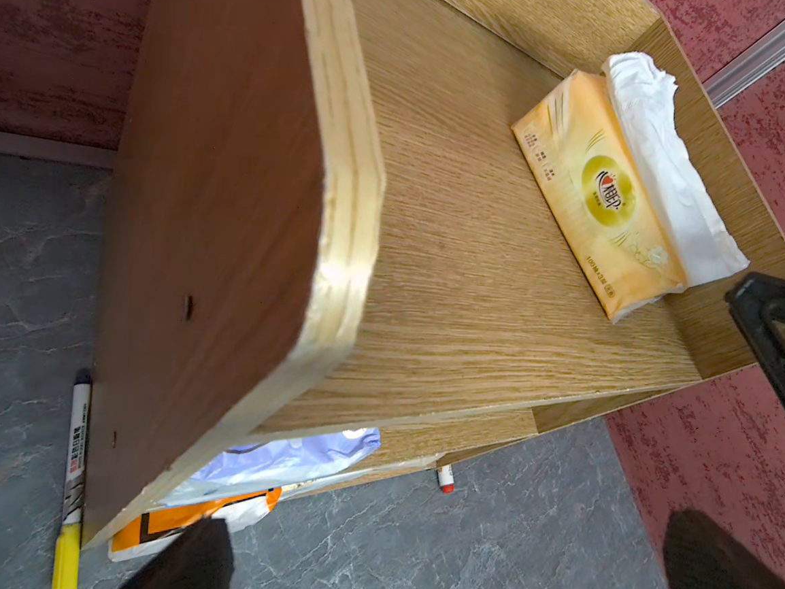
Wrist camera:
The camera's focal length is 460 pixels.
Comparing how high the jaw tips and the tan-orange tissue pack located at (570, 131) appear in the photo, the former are lower.
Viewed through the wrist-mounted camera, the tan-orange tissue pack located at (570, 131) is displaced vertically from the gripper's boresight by 4.0 cm up.
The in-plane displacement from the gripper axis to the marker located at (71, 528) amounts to 26.2 cm left and 20.0 cm down.
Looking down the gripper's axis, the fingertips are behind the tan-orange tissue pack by 20.4 cm.
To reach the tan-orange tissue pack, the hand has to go right.
